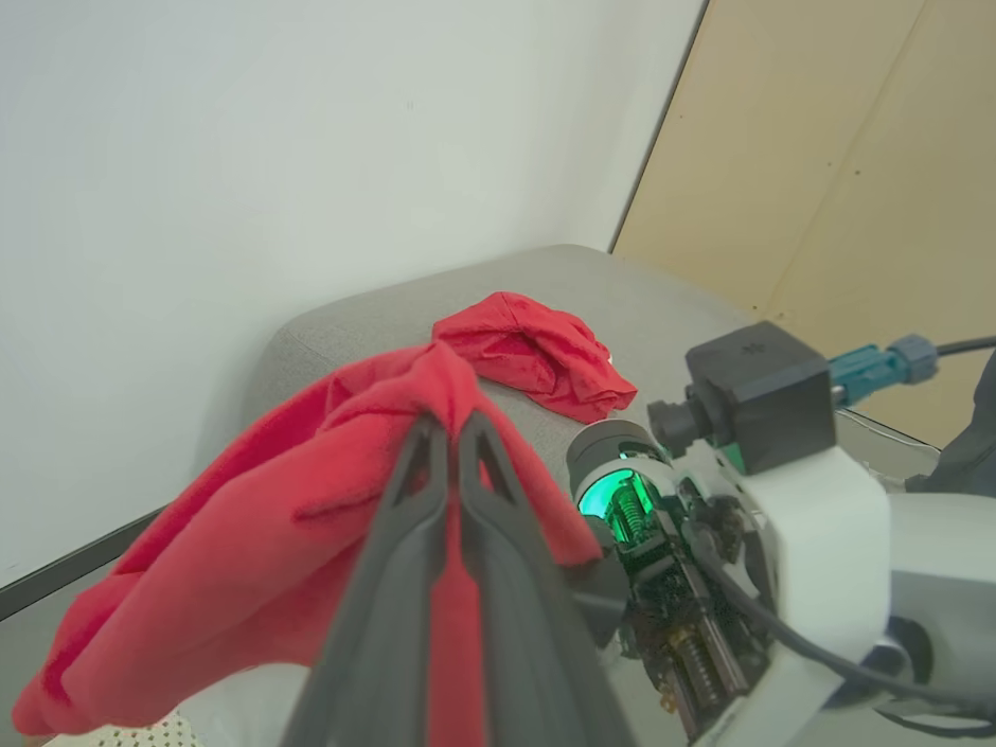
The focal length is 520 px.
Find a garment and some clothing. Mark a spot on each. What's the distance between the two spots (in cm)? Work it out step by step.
Garment: at (526, 343), depth ≈ 54.1 cm
Clothing: at (982, 467), depth ≈ 86.3 cm
Gap in the image plane ≈ 87.9 cm
Depth gap = 86.3 - 54.1 = 32.2 cm
Distance = sqrt(gap in the image plane^2 + depth gap^2) = sqrt(87.9^2 + 32.2^2) = 93.6 cm
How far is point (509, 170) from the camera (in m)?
0.985
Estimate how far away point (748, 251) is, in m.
1.537
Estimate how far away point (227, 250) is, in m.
0.575
